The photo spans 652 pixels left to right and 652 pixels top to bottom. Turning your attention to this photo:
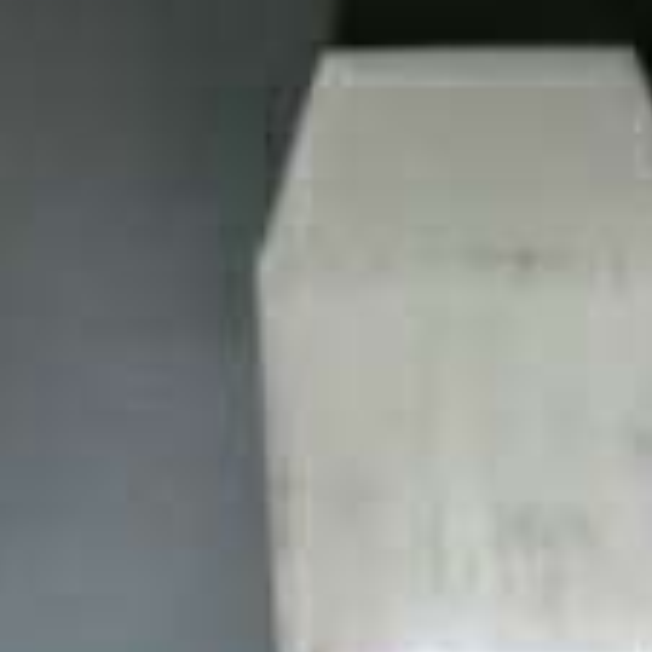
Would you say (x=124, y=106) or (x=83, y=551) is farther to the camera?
(x=83, y=551)

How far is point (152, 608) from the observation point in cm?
11.9

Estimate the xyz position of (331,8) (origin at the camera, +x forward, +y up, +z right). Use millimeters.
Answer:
(89, 18, 1)

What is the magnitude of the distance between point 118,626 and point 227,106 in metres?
0.046

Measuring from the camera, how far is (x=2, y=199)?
103 millimetres

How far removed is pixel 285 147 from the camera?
0.311ft

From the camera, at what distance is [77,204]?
0.102 metres

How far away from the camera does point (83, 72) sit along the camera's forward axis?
0.096 meters

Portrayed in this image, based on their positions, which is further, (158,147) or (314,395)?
(158,147)

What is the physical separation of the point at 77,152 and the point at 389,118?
43 mm

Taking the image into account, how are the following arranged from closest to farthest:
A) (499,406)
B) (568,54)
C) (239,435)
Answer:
(499,406) → (568,54) → (239,435)

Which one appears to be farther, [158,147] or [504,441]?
[158,147]

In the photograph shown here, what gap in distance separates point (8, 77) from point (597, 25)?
0.198ft

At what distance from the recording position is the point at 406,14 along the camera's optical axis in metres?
0.088

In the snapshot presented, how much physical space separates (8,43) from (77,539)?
37mm

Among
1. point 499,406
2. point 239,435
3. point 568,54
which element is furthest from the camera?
point 239,435

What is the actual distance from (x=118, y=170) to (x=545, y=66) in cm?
4.6

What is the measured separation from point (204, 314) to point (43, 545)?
1.21 inches

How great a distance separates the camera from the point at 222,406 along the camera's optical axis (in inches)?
4.21

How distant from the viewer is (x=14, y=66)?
0.321ft

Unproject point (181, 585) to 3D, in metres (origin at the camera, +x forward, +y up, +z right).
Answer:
(0.117, -0.018, -0.018)

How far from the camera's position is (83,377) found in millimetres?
109

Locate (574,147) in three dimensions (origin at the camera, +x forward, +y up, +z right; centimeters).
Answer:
(6.4, 0.7, 1.8)
